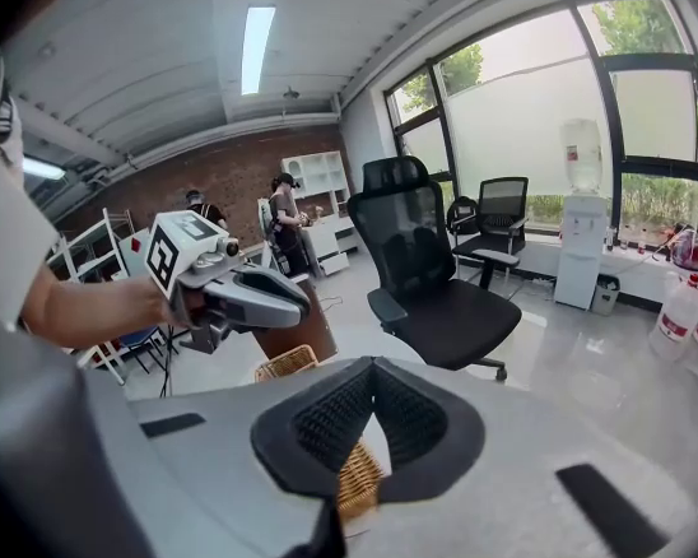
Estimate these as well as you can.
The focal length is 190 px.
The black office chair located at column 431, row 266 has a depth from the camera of 95.6 centimetres.
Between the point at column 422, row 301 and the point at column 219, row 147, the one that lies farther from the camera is the point at column 219, row 147.
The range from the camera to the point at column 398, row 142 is 252.3 centimetres.
